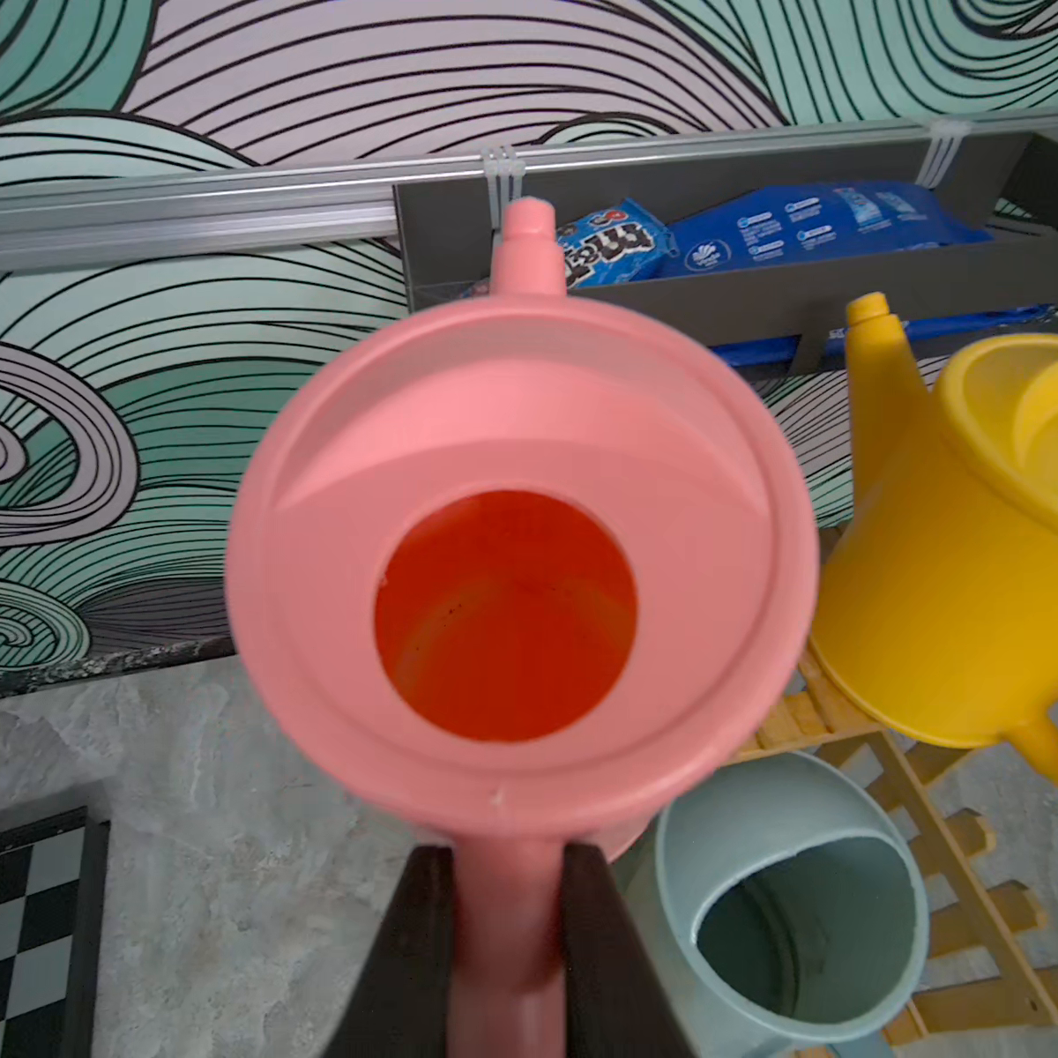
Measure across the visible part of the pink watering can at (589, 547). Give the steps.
Actual size ≈ 8.2 cm
Edge pixels: (363, 797), (741, 381)
Size in pixels = √((741 − 363)² + (797 − 381)²) = 562 px
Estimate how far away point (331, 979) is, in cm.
42.8
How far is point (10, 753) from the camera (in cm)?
53.1
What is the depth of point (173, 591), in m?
0.572
